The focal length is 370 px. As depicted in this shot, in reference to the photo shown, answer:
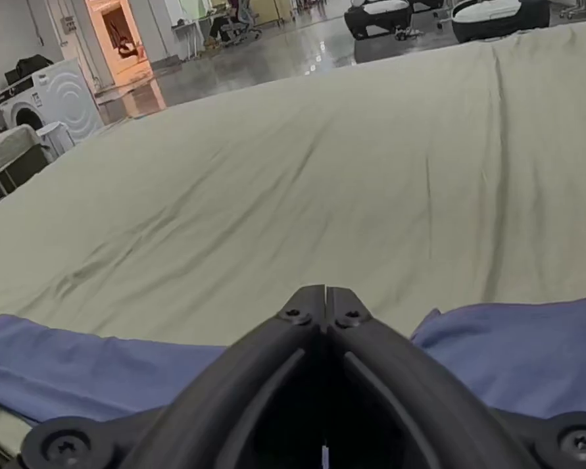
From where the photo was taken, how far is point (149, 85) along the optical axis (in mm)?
5686

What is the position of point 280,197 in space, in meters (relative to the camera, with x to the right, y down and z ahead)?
(-0.018, -0.052, 0.531)

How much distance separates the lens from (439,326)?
27.7 centimetres

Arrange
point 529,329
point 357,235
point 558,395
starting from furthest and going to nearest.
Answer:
point 357,235
point 529,329
point 558,395

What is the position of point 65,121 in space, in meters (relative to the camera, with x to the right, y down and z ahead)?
(-1.811, -0.775, 2.519)

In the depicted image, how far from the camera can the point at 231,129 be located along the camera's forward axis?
84.9 centimetres

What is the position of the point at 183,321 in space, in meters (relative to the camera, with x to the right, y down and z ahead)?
(-0.114, 0.095, 0.385)

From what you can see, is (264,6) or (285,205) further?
(264,6)

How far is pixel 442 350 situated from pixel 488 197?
209 millimetres

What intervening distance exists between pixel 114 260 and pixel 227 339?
267 mm

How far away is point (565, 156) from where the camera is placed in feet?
1.269

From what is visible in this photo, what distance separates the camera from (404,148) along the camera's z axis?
53.7 cm

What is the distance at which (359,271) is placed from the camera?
371 millimetres

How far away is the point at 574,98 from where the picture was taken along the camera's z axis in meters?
0.477

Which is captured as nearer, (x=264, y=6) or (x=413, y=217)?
(x=413, y=217)

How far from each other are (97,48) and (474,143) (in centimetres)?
862.1

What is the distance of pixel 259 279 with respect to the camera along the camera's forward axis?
0.406 meters

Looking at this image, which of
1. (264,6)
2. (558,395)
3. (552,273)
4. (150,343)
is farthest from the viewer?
(264,6)

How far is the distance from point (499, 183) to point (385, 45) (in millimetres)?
3393

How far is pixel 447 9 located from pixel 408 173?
14.904 ft

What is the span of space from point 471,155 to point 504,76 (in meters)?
0.340

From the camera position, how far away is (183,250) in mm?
493

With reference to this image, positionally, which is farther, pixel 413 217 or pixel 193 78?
pixel 193 78
